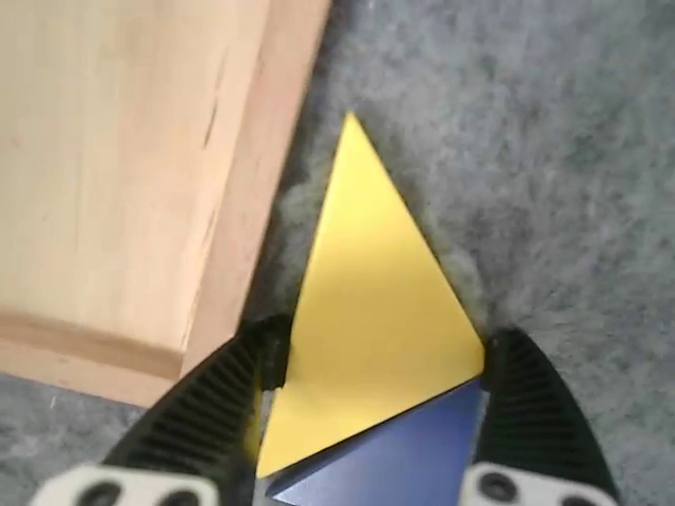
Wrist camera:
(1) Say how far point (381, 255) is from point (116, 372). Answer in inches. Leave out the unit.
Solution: 2.8
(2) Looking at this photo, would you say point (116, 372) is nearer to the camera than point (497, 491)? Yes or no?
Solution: no
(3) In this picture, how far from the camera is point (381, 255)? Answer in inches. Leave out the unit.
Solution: 4.0
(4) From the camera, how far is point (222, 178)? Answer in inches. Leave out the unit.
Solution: 4.0
